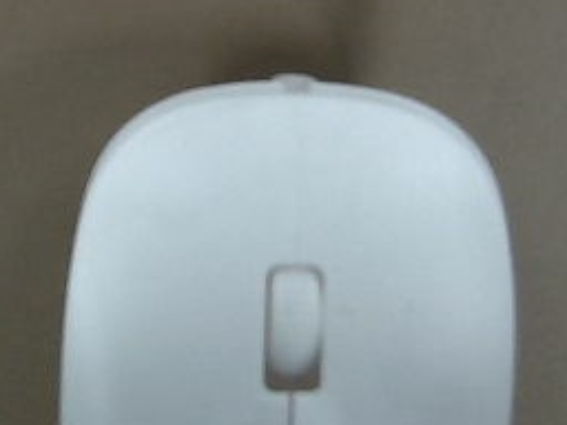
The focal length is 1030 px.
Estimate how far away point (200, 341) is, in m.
0.132
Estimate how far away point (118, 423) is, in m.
0.134
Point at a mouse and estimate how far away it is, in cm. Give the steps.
Position in the image: (291, 302)
Edges: (63, 379), (512, 379)
Size in the image = 512 - 63 = 449 px
True size: about 5.8 cm
Distance from the camera = focal length * true size / size in the image = 1030 * 5.8 / 449 = 13.3 cm
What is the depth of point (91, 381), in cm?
13.3
